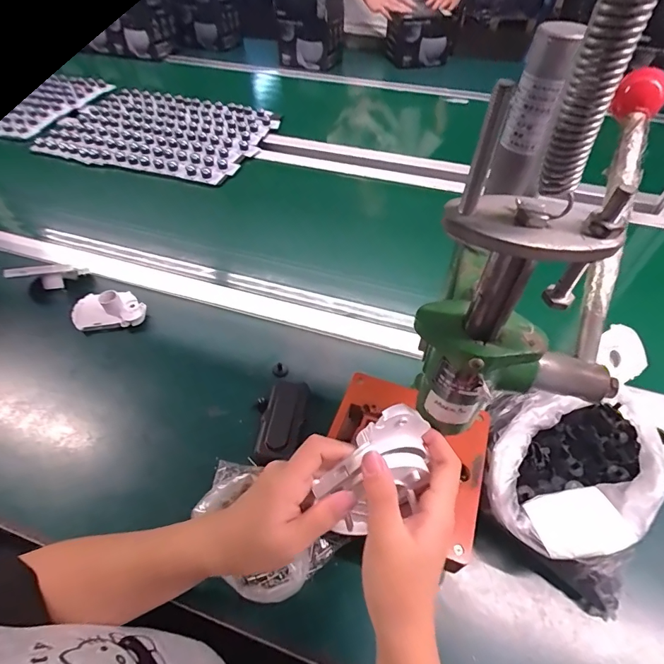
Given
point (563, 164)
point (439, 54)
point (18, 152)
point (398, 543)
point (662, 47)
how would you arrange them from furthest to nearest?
1. point (439, 54)
2. point (662, 47)
3. point (18, 152)
4. point (398, 543)
5. point (563, 164)

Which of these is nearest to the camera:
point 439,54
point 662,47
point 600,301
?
point 600,301

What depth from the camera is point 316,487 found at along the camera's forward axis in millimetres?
283

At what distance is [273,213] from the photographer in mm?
976

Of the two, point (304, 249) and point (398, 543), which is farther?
point (304, 249)

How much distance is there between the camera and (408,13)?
45.38 inches

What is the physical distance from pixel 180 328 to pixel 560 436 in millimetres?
514

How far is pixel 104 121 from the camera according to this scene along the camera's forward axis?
877 millimetres

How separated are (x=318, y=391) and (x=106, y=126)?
0.799m

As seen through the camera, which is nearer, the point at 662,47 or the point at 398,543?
the point at 398,543

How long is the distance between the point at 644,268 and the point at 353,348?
69.9 cm

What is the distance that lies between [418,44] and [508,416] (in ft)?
3.798

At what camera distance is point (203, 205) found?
36.45 inches

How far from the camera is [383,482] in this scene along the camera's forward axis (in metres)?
0.254

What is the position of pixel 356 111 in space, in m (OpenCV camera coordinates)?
(0.087, -0.787, 1.421)

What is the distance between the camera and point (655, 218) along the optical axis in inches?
29.29

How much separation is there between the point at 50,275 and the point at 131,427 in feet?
0.883

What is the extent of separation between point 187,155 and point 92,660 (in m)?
0.838

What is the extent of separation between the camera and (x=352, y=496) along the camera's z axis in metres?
0.264

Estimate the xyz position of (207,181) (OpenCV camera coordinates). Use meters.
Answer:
(-0.255, -0.309, 0.813)

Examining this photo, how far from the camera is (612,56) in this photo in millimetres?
123

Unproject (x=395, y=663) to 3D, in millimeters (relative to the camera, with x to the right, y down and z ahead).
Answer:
(40, 207, 249)

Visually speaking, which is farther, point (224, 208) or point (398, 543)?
point (224, 208)
